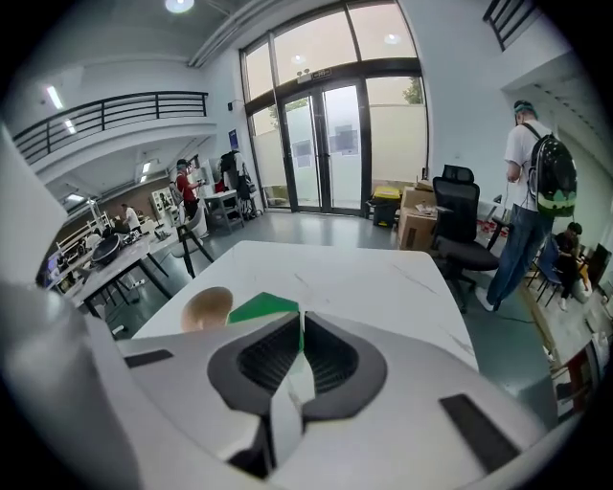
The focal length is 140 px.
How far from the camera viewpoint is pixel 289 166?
282.7 cm

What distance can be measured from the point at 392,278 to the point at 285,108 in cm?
341.1

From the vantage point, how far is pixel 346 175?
2.434 meters

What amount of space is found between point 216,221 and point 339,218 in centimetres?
269.6

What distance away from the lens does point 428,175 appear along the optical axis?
163.9 cm

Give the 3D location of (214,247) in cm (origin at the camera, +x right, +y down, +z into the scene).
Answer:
(-157.1, 10.5, 228.2)

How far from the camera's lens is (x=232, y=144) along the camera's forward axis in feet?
9.401

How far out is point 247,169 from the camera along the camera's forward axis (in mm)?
3020

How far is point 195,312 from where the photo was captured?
254 millimetres

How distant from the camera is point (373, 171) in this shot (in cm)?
217.2

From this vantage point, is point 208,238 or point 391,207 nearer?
point 391,207

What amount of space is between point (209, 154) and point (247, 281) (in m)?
4.858

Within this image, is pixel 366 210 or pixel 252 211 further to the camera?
pixel 252 211

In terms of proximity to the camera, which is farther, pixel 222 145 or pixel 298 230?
pixel 222 145

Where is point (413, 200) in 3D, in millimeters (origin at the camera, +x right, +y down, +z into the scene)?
(1396, -524, 1559)

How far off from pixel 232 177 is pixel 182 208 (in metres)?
1.241

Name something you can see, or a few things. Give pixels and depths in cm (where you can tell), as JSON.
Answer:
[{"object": "backpack", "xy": [535, 183]}, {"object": "bowl", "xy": [206, 305], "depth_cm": 26.7}, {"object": "green dish", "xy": [260, 307]}]

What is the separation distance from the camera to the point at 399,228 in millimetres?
1761
